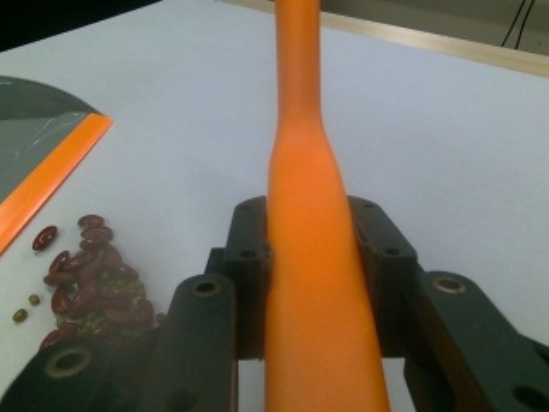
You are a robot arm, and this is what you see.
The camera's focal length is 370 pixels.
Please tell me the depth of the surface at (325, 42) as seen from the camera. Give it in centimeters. ~36.8 centimeters
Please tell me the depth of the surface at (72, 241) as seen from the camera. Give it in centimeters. ~19.0 centimeters
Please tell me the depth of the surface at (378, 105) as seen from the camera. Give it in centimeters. ~27.2 centimeters
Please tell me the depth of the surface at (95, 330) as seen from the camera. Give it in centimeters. ~14.9 centimeters
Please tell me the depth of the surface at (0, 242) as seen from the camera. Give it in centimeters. ~19.1 centimeters
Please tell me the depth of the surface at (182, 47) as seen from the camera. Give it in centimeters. ~38.3 centimeters
